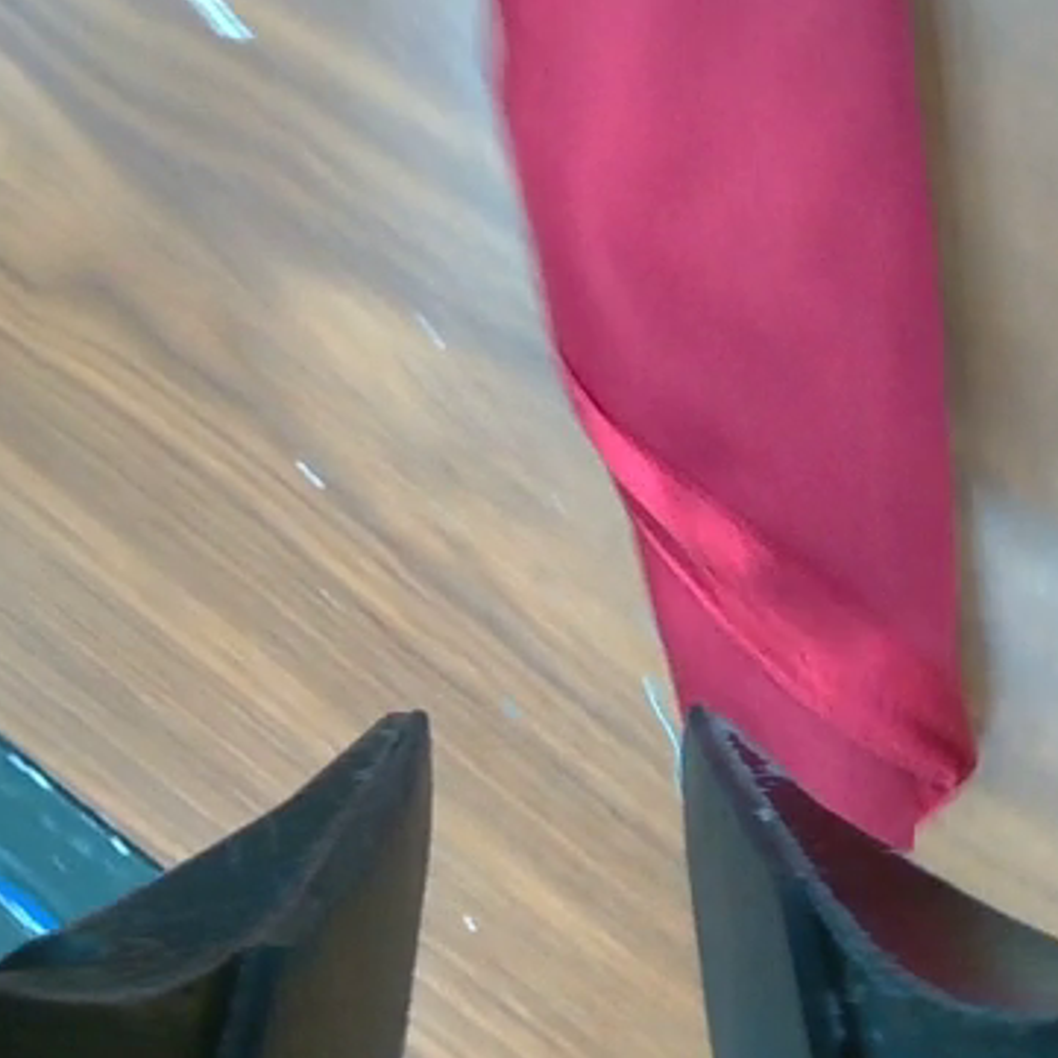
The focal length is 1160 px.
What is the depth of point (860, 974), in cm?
6.6
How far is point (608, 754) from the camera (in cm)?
24.7
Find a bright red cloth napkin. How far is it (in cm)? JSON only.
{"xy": [704, 27], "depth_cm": 17.1}
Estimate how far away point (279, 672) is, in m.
0.279
